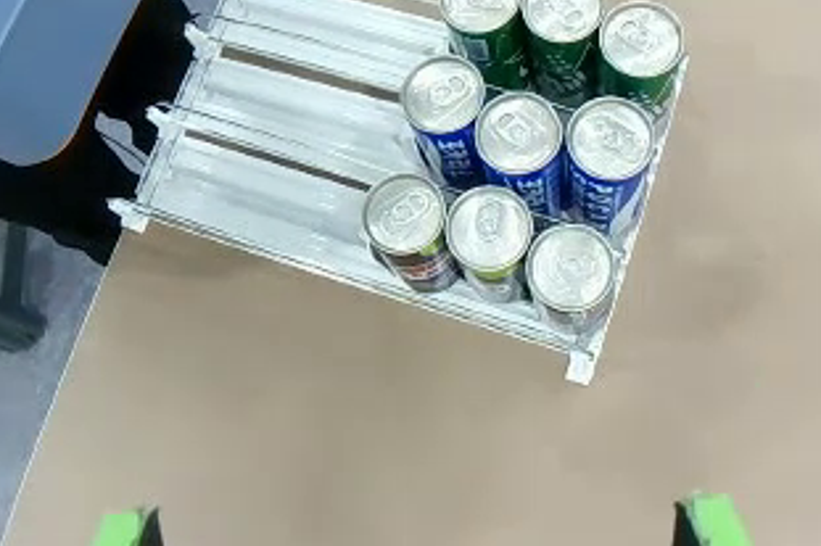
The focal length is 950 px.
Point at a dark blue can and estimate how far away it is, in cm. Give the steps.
Position in the image: (518, 133)
Edges: (520, 93), (520, 193)
Apparent size = 193 − 93 = 100 px
Real size ≈ 5.9 cm
Depth = focal length × real size / apparent size = 950 × 5.9 / 100 = 56.0 cm
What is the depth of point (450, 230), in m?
0.558
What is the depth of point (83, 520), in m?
0.672
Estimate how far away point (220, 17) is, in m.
0.755
